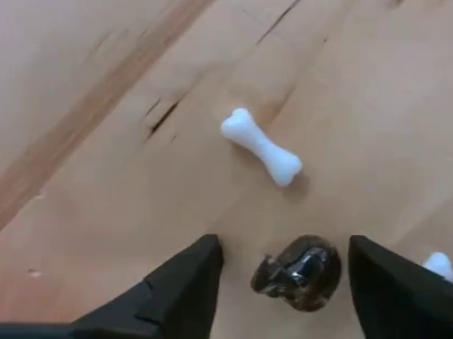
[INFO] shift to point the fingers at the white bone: 8 millimeters to the left, then 33 millimeters up.
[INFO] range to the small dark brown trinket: 96 millimeters.
